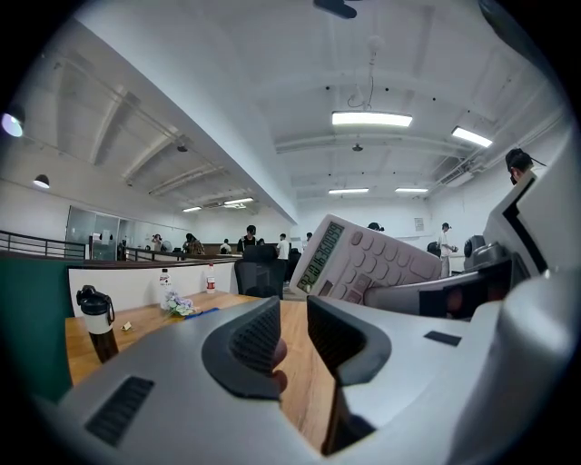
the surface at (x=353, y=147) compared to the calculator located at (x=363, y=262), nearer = calculator located at (x=363, y=262)
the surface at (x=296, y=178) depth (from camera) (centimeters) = 399.1
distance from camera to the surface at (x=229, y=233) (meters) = 4.978
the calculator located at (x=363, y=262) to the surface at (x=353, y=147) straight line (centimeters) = 250.9
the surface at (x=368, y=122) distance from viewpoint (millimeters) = 1374
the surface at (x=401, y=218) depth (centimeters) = 424.9
